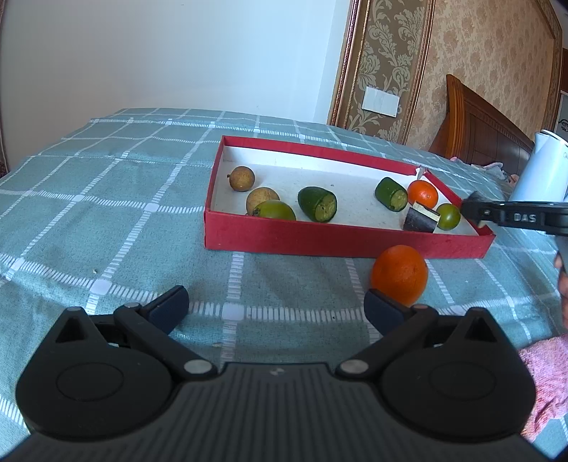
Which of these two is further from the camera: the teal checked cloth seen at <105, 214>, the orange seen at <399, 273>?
teal checked cloth
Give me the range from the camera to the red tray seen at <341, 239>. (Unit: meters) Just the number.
0.197
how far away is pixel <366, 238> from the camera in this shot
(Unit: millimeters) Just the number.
199
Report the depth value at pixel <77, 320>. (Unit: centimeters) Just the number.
7.1
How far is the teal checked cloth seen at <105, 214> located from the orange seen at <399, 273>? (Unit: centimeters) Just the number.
24.2
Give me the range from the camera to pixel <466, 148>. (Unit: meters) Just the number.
1.052
